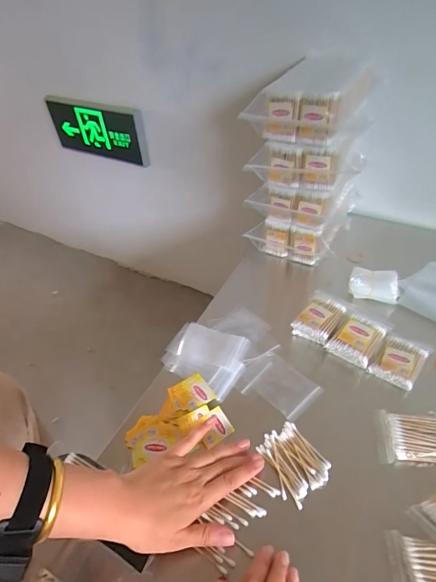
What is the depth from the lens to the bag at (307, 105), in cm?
58.7
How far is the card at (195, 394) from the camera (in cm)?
50.4
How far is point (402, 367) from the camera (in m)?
0.502
